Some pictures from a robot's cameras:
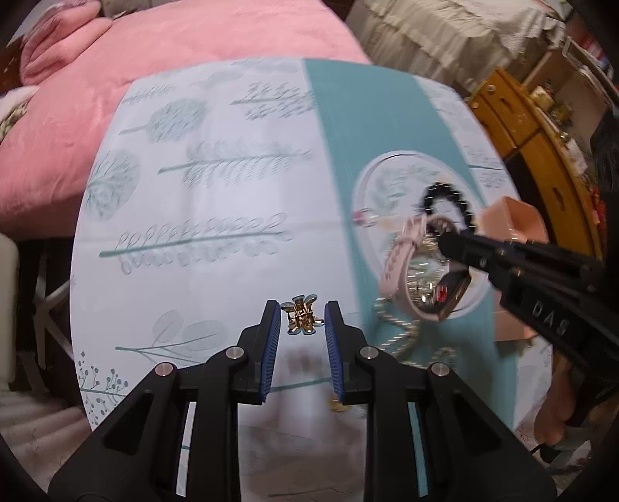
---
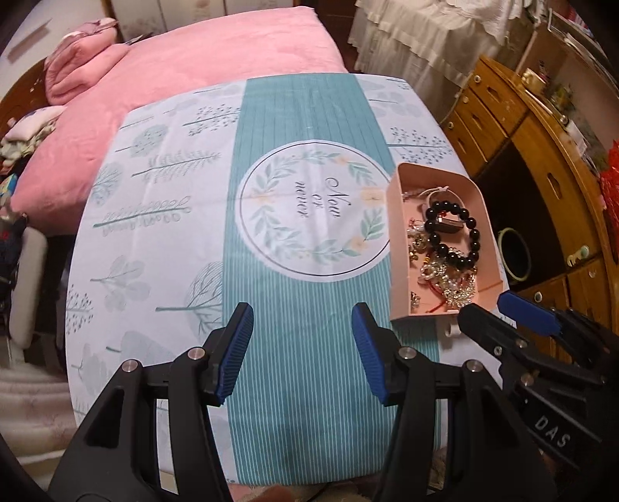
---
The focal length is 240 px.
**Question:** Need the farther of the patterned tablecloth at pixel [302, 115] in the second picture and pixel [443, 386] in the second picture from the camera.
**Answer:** the patterned tablecloth at pixel [302, 115] in the second picture

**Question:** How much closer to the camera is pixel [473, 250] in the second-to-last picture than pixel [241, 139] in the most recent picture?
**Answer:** 0.221 m

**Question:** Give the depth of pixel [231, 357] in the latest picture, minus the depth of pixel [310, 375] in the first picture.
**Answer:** -0.087 m

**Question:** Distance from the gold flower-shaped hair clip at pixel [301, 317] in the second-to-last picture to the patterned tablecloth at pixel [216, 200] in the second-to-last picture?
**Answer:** 0.143 m

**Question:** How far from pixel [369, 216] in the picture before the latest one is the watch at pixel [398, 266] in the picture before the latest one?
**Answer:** 0.114 m

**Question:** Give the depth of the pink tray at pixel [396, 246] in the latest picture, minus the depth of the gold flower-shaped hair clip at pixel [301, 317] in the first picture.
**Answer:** 0.127 m

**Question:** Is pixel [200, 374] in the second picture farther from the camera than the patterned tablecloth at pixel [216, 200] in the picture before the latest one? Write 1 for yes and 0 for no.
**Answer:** 0

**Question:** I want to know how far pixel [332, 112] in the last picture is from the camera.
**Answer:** 0.362 m

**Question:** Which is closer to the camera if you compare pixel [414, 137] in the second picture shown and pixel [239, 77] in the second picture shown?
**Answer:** pixel [414, 137] in the second picture shown

